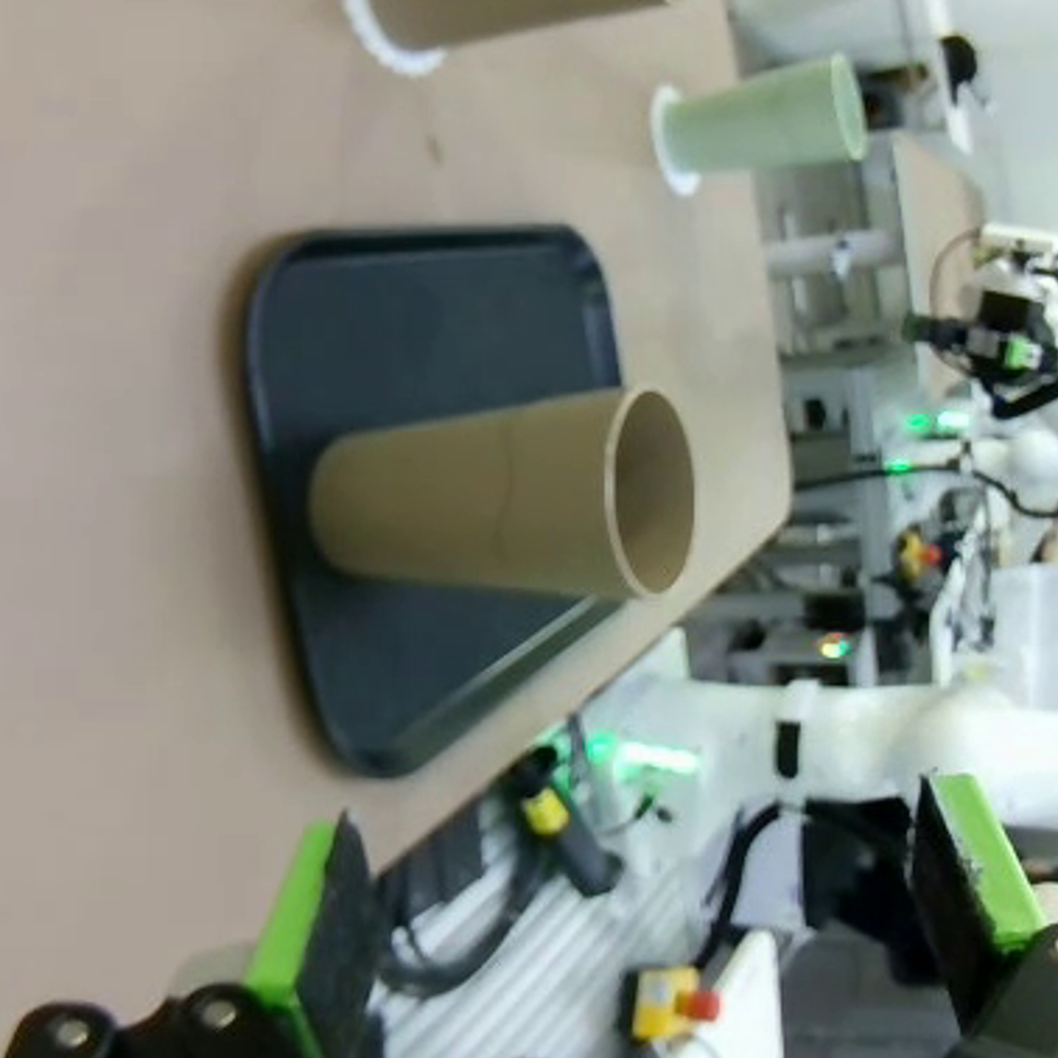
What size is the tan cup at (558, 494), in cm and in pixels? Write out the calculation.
Real size ≈ 16.7 cm
Edge pixels: (312, 494), (692, 494)
Apparent size = 692 − 312 = 380 px
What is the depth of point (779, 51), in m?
3.866
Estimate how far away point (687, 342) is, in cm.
85.2
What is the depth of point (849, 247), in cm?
216.1
